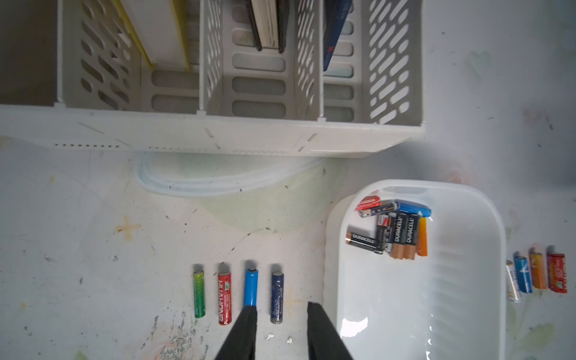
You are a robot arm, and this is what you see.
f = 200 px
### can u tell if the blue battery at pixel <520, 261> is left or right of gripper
Right.

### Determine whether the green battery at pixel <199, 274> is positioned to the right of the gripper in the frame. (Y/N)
N.

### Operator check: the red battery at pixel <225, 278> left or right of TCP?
Left.

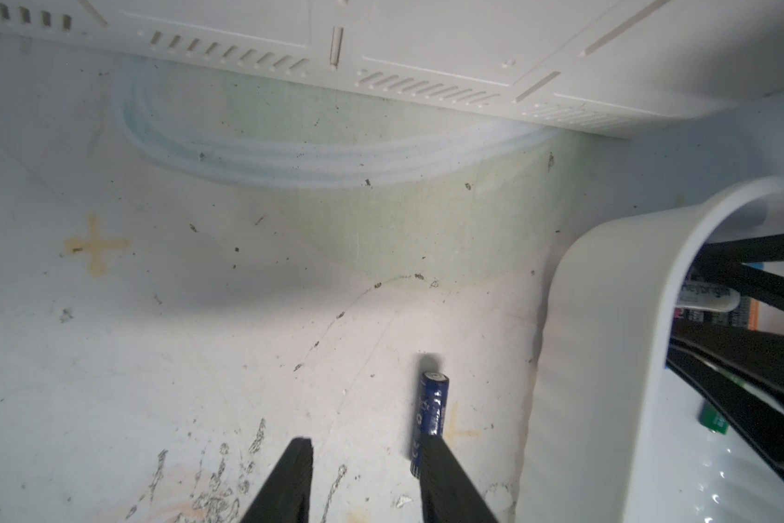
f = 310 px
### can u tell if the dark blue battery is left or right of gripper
Right.

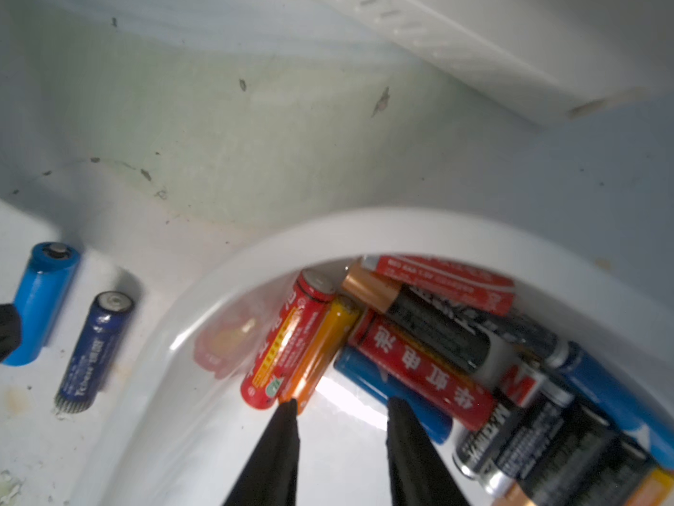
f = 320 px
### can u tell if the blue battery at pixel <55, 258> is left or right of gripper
Left.

